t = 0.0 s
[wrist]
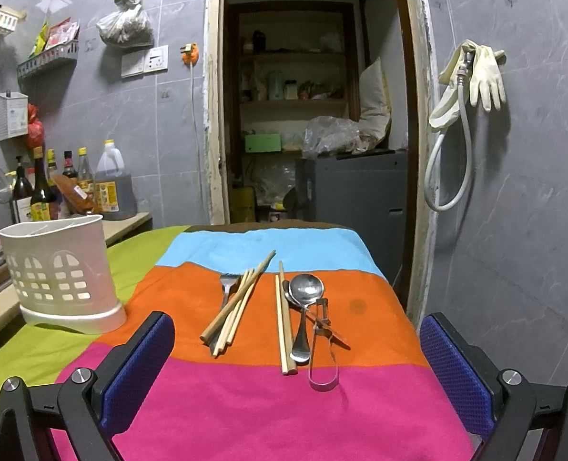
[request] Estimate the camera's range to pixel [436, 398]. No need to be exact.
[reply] ~179 mm.
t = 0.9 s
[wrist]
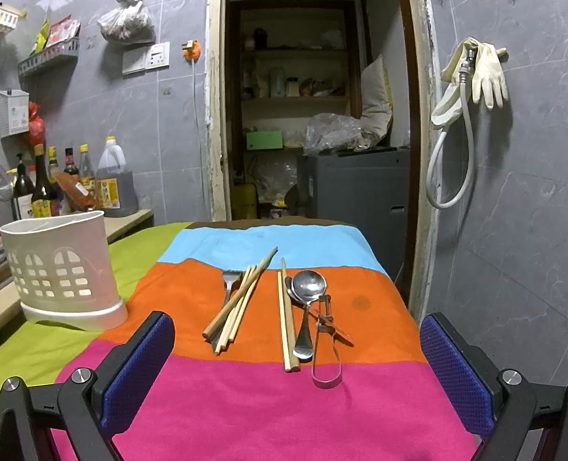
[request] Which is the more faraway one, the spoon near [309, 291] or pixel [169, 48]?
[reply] Pixel [169, 48].
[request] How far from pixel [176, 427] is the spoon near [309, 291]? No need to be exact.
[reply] ~223 mm.
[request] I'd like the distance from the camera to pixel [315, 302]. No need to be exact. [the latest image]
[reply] ~337 mm.
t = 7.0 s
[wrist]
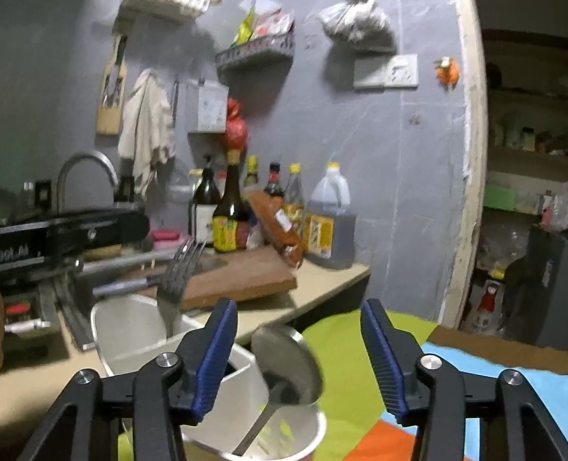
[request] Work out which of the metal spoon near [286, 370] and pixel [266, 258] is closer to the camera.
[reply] The metal spoon near [286, 370].
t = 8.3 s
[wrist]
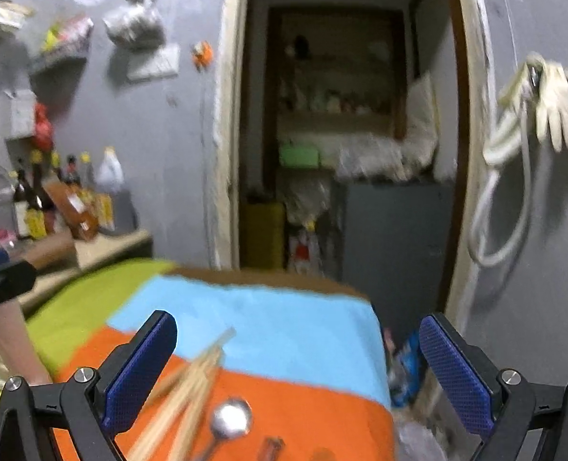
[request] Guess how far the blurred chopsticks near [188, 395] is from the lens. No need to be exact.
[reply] ~243 mm.
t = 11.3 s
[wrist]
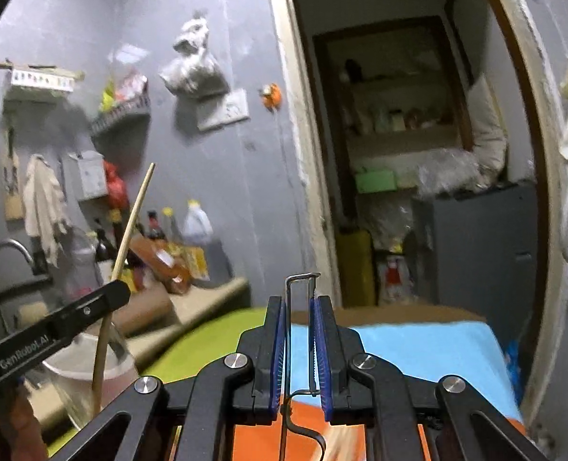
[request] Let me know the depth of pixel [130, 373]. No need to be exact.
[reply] ~210 mm.
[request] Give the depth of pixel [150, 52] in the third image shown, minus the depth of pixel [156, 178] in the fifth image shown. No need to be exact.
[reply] -265 mm.
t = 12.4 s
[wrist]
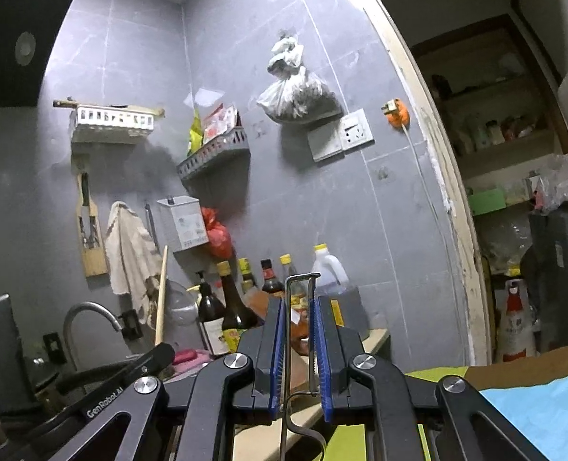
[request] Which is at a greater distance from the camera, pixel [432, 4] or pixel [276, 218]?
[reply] Pixel [432, 4].
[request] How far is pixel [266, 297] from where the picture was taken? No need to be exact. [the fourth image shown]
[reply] ~434 mm.
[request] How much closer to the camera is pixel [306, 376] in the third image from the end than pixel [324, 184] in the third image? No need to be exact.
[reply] 435 mm.
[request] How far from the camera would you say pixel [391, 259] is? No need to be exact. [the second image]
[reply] ~1396 mm.
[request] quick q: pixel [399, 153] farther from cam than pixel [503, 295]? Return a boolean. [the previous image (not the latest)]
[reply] True
